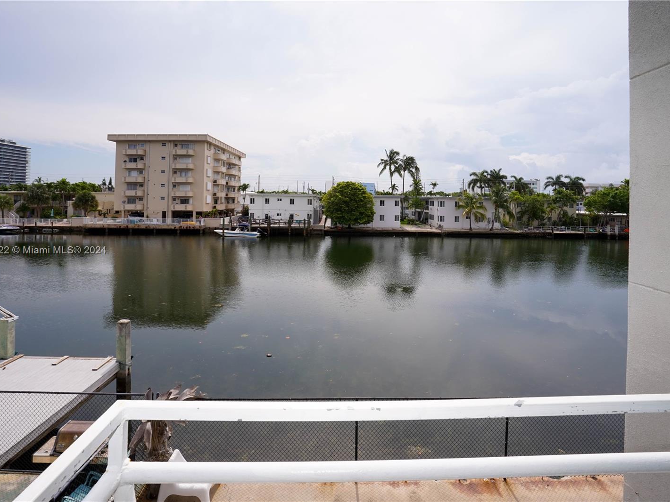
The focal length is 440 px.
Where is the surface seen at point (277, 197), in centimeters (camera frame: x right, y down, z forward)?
(-787, -736, 5980)

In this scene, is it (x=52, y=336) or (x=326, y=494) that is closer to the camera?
(x=326, y=494)

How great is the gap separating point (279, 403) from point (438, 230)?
58453 mm

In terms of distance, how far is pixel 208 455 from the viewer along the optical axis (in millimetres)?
8420

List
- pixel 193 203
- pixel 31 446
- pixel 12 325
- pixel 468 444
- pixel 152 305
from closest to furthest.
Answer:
1. pixel 31 446
2. pixel 468 444
3. pixel 12 325
4. pixel 152 305
5. pixel 193 203

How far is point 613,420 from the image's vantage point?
10.6 meters

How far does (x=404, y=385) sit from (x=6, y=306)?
18.5 m

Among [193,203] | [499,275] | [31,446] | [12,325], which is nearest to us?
[31,446]

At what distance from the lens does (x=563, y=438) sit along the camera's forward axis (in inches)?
375

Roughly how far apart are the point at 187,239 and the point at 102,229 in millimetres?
13436

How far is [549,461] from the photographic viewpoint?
1.41 metres

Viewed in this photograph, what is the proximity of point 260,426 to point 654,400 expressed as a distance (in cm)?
907

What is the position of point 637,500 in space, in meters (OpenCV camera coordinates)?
(1.67, 1.38, 2.45)

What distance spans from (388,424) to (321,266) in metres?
23.9

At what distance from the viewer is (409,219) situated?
239 ft

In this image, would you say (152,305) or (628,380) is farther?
(152,305)

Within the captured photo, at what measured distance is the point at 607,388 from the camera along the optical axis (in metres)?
12.3

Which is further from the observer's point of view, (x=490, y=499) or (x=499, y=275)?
(x=499, y=275)

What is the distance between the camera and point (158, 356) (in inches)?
551

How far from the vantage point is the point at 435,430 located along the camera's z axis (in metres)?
9.75

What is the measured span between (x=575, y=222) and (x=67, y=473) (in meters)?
72.7

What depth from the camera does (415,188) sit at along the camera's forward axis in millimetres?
70120

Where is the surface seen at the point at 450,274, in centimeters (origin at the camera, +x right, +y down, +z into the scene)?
(810, 163, 3105)
